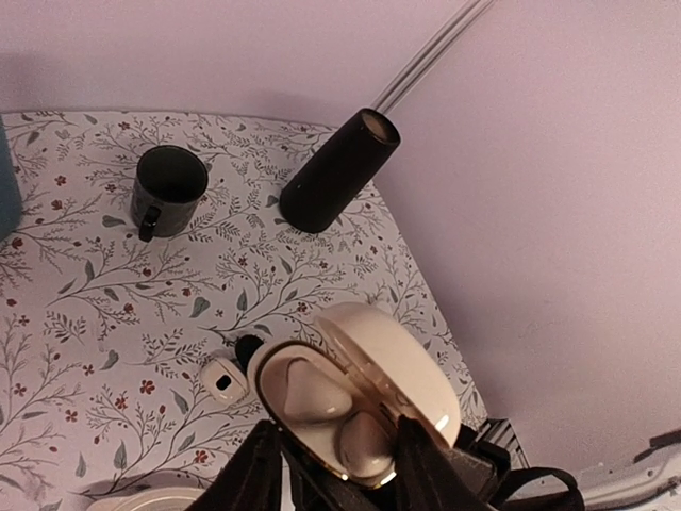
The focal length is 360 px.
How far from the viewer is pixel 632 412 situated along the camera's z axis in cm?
45.3

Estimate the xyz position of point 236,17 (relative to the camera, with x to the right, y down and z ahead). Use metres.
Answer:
(-0.148, -0.341, 0.445)

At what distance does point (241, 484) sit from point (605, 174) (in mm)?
640

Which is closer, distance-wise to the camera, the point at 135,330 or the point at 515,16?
the point at 135,330

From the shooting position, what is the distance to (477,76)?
617 millimetres

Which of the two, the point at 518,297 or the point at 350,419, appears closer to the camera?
the point at 350,419

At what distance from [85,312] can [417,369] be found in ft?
1.291

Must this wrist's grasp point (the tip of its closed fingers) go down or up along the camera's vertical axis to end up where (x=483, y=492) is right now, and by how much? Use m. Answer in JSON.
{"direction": "down", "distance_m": 0.052}

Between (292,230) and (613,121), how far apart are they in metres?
0.565

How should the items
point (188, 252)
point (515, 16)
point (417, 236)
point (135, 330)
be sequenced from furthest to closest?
point (417, 236), point (515, 16), point (188, 252), point (135, 330)

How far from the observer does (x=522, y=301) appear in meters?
0.611

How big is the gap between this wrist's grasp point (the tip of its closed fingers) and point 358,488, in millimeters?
22

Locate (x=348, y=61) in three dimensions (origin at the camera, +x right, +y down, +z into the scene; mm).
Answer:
(20, -359, 627)

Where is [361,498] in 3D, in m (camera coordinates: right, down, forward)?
(0.007, 0.077, 0.095)

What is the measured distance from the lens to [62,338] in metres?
0.306

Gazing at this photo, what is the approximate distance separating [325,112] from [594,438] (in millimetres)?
862

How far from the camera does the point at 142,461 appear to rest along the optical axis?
0.295m

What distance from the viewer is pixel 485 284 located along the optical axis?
2.189ft

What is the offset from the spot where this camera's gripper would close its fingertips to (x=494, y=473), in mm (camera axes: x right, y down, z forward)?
(69, 46, 36)

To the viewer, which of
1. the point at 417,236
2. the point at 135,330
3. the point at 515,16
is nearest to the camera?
the point at 135,330

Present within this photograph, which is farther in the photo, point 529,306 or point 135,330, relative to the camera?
point 529,306

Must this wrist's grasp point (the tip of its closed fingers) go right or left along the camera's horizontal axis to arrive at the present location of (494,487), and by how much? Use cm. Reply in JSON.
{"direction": "right", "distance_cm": 7.1}

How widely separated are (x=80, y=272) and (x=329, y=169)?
350 millimetres

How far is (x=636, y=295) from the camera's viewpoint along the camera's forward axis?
45.3 cm

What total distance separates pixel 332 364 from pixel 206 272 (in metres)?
0.401

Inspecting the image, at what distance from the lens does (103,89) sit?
0.438 metres

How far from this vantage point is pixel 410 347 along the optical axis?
85mm
